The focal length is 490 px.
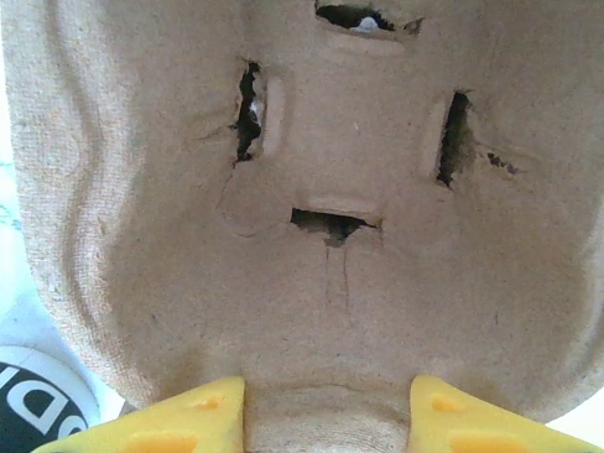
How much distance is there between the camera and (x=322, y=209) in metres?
0.114

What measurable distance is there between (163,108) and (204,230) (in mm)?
30

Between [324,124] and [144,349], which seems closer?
[144,349]

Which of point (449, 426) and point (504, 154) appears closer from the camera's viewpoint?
point (449, 426)

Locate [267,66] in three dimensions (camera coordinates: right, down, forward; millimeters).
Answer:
(-7, -34, 102)

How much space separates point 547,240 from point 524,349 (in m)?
0.022

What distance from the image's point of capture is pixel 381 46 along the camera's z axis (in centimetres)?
10.2

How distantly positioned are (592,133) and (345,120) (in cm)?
4.9

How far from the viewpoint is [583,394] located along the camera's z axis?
0.089 m

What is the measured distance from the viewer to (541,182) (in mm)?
91

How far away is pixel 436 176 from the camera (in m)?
0.113

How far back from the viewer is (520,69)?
9.1cm

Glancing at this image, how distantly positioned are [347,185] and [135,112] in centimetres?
5.3

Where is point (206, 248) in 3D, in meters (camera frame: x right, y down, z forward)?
(-0.020, 0.004, 0.102)

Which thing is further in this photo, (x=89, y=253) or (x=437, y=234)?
(x=437, y=234)

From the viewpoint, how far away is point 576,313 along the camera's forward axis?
0.282 feet

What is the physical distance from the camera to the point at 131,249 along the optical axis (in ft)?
0.274

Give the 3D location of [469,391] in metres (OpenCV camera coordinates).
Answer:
(0.033, 0.032, 0.095)

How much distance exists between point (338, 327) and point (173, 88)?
5.4 cm

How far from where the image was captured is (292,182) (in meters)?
0.113

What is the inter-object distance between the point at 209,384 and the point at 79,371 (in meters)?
0.132
